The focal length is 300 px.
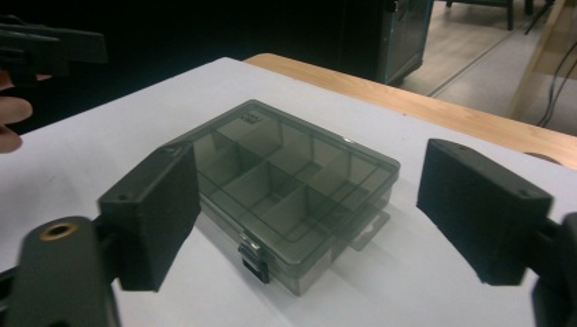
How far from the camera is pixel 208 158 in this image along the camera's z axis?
289 millimetres

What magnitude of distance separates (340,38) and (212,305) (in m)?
1.317

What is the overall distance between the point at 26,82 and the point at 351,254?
0.893ft

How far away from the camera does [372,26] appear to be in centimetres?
134.2

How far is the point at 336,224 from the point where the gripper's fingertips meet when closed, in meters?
0.105

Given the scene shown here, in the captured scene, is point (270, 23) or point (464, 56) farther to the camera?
point (464, 56)

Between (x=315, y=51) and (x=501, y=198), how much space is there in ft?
4.592

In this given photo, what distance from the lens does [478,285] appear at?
21.1cm

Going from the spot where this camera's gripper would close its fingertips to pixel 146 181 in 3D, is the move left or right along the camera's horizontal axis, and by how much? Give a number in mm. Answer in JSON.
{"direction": "left", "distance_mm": 44}

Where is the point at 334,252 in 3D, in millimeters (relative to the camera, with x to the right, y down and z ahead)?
(35, 68, 226)

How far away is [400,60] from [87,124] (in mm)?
1751

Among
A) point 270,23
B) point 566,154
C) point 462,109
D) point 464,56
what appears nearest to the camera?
point 566,154

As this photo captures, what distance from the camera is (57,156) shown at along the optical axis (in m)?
0.382

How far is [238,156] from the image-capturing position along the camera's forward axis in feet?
1.003

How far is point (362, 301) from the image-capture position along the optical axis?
0.209m

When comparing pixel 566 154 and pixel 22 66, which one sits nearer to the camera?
pixel 22 66

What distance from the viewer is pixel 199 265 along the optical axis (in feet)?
0.796

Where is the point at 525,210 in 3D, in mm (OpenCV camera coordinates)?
(52, 10, 64)

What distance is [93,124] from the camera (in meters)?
0.437

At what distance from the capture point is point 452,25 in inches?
110.69

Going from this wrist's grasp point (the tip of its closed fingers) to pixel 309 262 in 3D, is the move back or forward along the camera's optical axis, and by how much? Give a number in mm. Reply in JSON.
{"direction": "forward", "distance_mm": 79}

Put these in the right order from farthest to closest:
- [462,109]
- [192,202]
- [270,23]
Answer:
[270,23] → [462,109] → [192,202]

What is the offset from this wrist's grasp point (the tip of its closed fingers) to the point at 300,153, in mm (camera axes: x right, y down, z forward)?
(4, -17, 194)

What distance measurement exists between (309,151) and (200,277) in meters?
0.160

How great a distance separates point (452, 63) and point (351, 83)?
2.025 metres

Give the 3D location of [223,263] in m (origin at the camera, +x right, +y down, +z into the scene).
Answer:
(-0.052, 0.082, 0.242)

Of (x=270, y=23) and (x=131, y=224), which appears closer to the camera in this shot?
(x=131, y=224)
